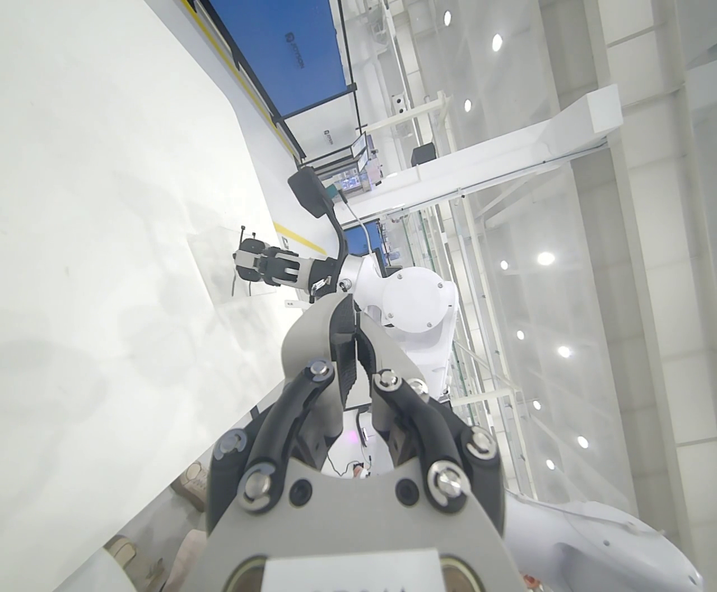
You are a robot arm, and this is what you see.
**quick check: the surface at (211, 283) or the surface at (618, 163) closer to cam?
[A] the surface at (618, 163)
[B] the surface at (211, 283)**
[B]

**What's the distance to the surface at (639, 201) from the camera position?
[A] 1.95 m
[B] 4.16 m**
[A]

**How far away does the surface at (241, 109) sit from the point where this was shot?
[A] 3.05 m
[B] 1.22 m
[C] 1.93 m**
[C]

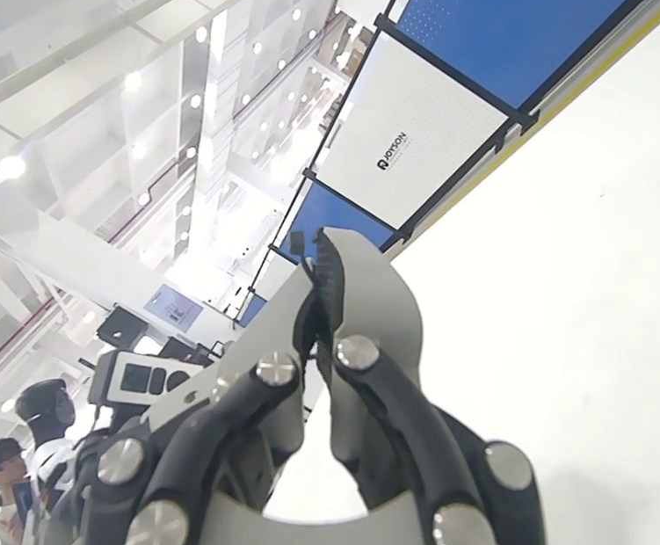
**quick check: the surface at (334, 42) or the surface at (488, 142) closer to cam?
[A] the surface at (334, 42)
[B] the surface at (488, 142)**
[B]

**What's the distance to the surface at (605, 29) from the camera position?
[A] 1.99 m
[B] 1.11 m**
[A]

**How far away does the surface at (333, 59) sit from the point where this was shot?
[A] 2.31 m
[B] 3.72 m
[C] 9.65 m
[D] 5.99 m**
[C]

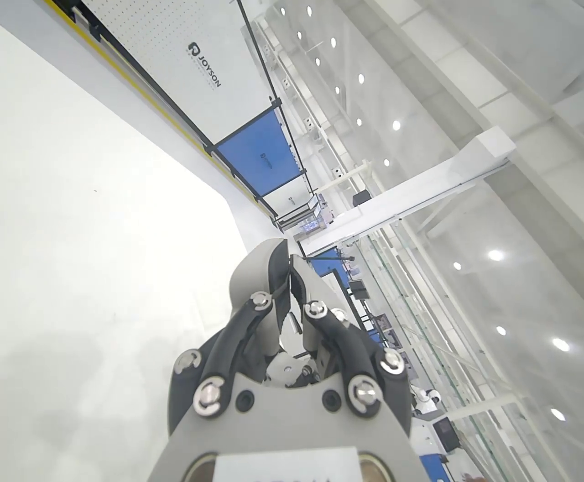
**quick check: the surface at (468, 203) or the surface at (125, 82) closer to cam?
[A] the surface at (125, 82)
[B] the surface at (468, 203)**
[A]

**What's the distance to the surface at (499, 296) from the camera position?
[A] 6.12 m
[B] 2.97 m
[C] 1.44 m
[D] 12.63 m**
[B]

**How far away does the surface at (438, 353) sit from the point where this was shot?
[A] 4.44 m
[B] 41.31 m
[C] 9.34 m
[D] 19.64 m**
[A]

